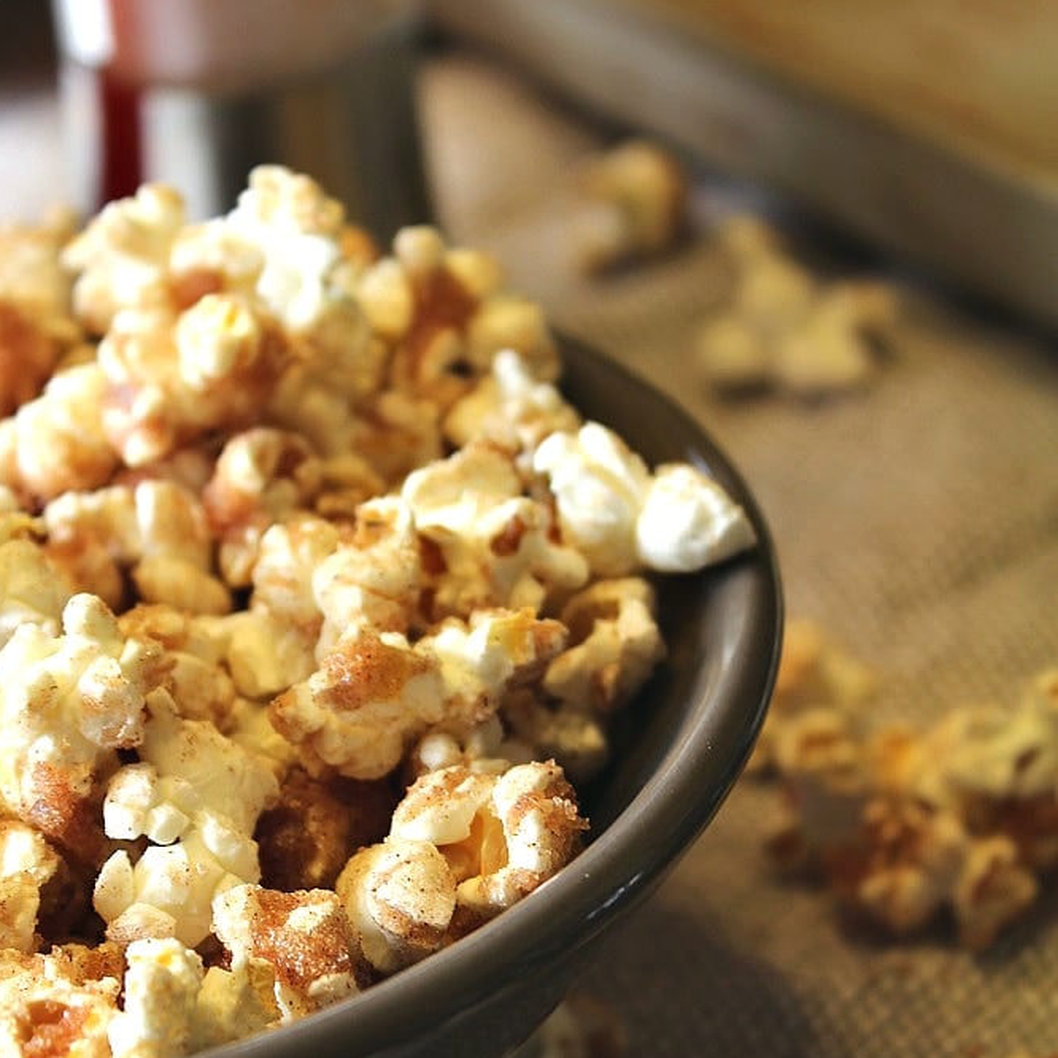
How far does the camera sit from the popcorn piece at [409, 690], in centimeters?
39.0 centimeters
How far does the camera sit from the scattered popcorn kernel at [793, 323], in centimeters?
66.1 centimeters
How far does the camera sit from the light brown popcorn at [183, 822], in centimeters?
37.6 centimeters
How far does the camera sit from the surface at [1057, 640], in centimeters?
55.9 centimeters
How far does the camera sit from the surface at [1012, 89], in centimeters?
65.9 centimeters
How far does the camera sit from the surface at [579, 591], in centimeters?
42.4 centimeters
